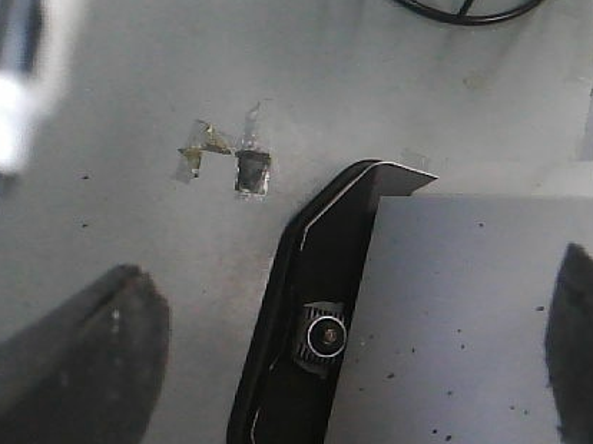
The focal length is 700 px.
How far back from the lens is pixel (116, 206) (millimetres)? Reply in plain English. The range from the camera to pixel (116, 206) is 1046mm.
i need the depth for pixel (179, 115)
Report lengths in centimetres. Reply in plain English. The z-distance from the camera to pixel (179, 115) is 108.2cm.
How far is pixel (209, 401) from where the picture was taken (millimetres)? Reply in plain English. In camera coordinates, pixel (209, 401) has a depth of 1031mm.
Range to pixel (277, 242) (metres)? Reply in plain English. From the lens, pixel (277, 242) is about 1.083m away.
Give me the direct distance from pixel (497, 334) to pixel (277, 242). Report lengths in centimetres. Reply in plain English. Pixel (497, 334) and pixel (277, 242) are 50.8cm apart.
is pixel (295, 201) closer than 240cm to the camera Yes.
